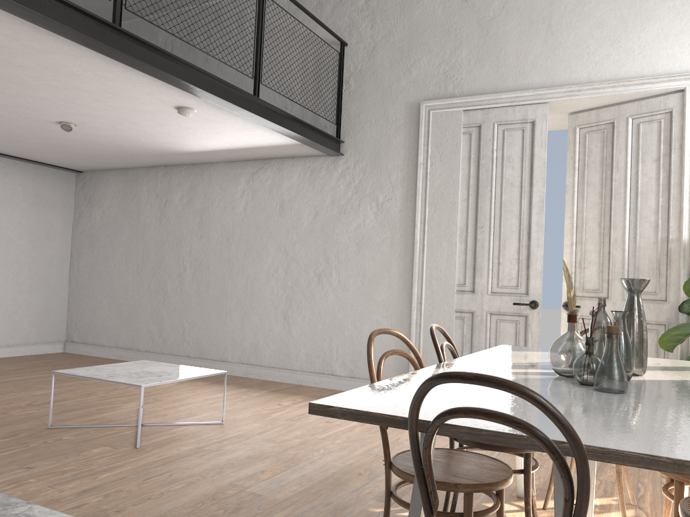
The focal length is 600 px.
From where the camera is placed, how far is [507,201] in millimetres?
5536

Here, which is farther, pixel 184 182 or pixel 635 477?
pixel 184 182

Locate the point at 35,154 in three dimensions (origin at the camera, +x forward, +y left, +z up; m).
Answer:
(7.09, 3.67, 1.30)

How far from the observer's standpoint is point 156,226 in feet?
24.5

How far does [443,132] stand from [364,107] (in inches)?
36.5

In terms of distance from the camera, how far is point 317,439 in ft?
13.6

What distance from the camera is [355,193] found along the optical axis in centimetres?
622

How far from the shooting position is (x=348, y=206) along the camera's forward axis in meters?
6.25

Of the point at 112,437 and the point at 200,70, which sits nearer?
the point at 112,437

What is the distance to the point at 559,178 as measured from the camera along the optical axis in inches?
1716

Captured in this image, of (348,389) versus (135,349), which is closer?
(348,389)

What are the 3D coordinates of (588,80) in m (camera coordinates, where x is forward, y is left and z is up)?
(5.23, -2.13, 1.60)

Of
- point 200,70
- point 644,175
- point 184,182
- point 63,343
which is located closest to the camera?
point 200,70

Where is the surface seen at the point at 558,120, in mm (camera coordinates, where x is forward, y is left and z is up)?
(5950, -2123, 1430)

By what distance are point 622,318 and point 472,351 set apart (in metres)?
3.44

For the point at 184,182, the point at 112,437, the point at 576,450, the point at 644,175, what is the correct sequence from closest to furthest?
1. the point at 576,450
2. the point at 112,437
3. the point at 644,175
4. the point at 184,182

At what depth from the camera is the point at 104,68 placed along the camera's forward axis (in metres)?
4.01

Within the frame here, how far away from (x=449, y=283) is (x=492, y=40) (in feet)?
7.66

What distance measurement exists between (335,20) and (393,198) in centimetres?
210

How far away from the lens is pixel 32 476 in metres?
3.15

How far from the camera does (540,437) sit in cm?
117

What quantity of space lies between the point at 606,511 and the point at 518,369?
124 centimetres

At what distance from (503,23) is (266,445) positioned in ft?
14.2
